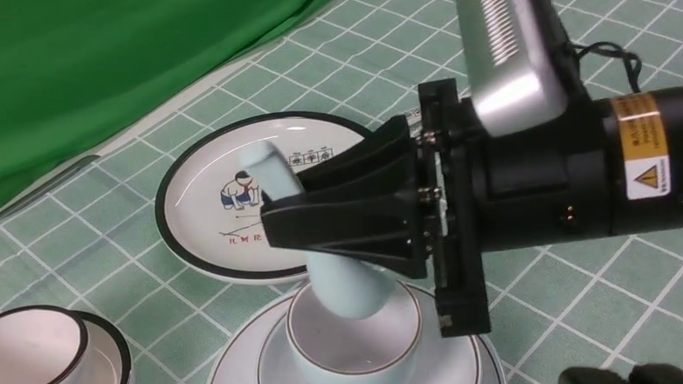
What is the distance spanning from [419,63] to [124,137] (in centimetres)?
28.1

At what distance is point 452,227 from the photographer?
321 mm

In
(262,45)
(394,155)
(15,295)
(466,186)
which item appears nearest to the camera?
(466,186)

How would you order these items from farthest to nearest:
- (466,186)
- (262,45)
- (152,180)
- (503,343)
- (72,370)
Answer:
(262,45), (152,180), (503,343), (72,370), (466,186)

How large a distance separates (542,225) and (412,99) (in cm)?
39.6

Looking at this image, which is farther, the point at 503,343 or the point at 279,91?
the point at 279,91

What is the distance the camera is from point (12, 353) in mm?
453

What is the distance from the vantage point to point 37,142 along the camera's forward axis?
2.151ft

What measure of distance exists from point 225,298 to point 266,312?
0.168ft

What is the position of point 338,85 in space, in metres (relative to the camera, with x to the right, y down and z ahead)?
(-0.003, -0.099, 0.735)

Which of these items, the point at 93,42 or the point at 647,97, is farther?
the point at 93,42

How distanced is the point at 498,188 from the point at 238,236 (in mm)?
309

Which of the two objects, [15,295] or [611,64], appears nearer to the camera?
[15,295]

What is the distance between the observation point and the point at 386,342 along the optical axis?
43.0cm

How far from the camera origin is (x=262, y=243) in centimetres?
58.5

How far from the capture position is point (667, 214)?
0.321m

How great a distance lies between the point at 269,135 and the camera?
66.7 cm

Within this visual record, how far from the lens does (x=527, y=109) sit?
0.933 feet

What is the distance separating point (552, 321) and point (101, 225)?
0.350 metres

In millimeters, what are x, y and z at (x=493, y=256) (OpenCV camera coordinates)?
(108, 46, 563)

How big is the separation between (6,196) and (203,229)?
0.185 meters

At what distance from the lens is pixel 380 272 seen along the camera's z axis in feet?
1.327

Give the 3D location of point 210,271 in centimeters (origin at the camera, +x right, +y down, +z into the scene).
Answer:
(-9.2, 5.6, 54.4)
